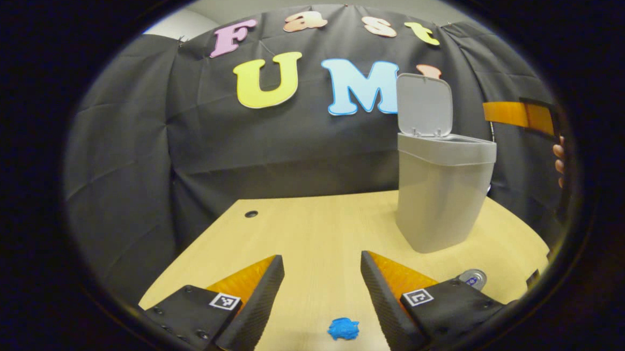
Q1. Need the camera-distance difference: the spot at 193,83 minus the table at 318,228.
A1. 16.9 cm

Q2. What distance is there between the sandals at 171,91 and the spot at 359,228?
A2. can't see any sandals

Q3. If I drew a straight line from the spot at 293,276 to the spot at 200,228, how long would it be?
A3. 94.6 cm

